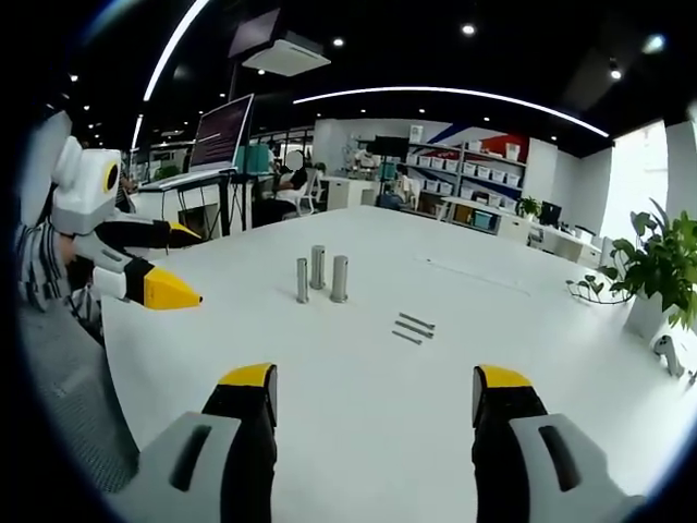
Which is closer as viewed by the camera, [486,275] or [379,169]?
[486,275]

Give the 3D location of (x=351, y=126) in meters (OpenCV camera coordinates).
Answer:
(-0.289, -3.575, 5.150)

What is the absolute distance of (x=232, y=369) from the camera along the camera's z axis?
0.18 meters

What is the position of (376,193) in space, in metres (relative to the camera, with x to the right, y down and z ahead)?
(0.249, -1.315, 4.020)

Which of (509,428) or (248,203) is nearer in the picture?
(509,428)

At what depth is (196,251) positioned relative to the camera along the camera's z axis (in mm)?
422

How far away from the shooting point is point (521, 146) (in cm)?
369.2

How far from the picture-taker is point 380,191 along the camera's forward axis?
3867mm

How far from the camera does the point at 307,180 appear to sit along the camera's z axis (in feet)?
8.22

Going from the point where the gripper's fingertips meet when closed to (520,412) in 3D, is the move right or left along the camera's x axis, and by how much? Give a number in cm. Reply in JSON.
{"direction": "right", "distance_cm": 7.4}

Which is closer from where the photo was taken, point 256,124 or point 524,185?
point 256,124

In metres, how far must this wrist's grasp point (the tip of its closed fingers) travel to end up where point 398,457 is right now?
0.08

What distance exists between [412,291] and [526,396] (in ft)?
0.93

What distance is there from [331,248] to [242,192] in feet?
4.97

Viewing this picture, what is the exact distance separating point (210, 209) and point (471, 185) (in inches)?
186.54

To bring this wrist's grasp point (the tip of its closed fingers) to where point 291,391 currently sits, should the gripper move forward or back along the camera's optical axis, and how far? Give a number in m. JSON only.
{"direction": "forward", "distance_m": 0.049}

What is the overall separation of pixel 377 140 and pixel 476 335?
4.06 metres

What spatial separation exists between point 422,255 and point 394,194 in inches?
150.02

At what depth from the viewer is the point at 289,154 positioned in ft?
7.82

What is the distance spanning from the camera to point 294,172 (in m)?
2.37

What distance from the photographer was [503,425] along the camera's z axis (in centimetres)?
7.3

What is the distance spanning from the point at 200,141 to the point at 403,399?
952 millimetres

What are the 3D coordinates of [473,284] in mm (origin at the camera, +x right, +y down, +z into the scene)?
(219, 37, 421)

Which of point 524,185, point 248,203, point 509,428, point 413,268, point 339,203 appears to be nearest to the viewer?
point 509,428

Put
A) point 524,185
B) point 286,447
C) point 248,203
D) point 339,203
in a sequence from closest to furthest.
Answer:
point 286,447 → point 248,203 → point 339,203 → point 524,185

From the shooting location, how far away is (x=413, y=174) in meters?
5.02

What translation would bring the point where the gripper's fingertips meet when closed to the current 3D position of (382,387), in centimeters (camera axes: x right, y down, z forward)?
(1.5, 5.0, 6.7)
